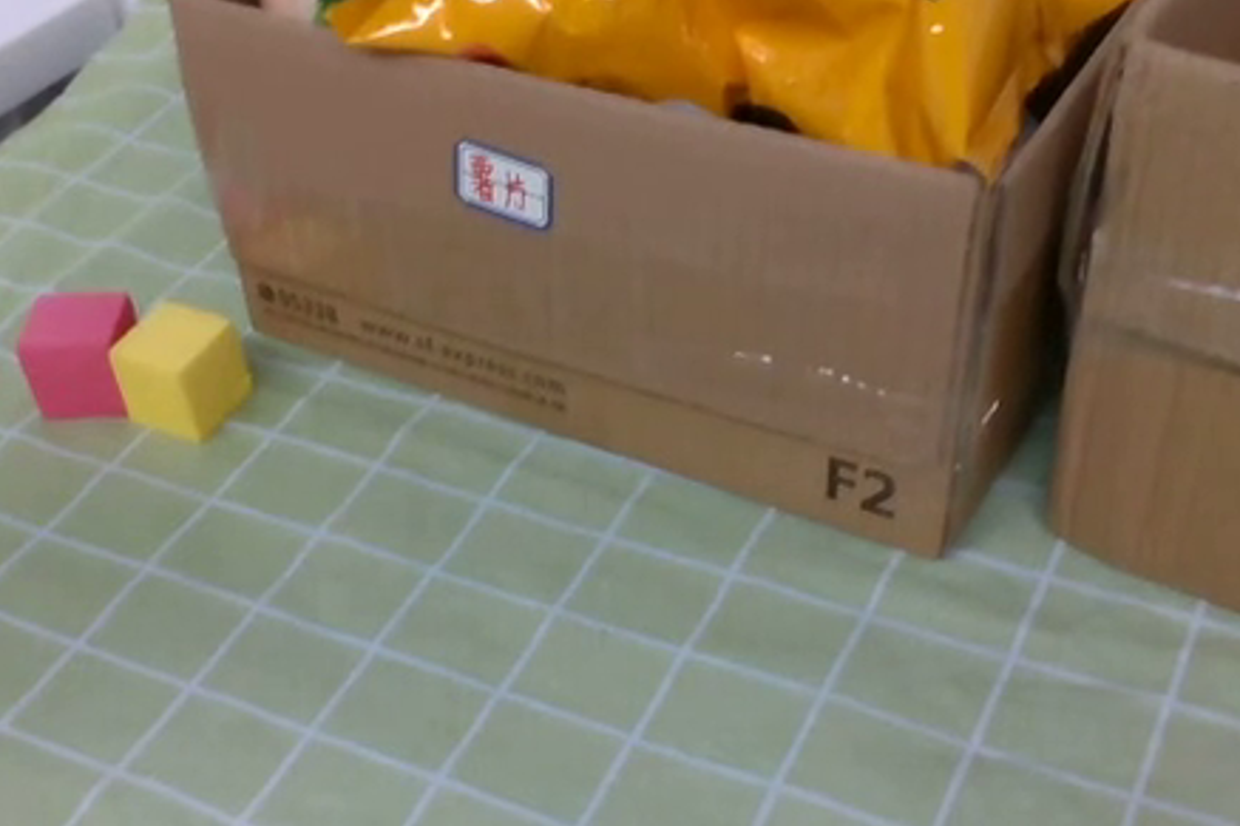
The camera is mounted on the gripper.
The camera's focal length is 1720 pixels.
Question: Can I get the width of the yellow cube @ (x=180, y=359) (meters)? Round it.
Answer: 0.05 meters

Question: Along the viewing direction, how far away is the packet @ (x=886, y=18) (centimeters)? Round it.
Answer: 50 centimeters or so.

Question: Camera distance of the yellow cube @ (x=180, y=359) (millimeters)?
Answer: Depth: 637 millimeters.

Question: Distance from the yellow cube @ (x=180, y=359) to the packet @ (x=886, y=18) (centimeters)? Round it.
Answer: About 28 centimeters.

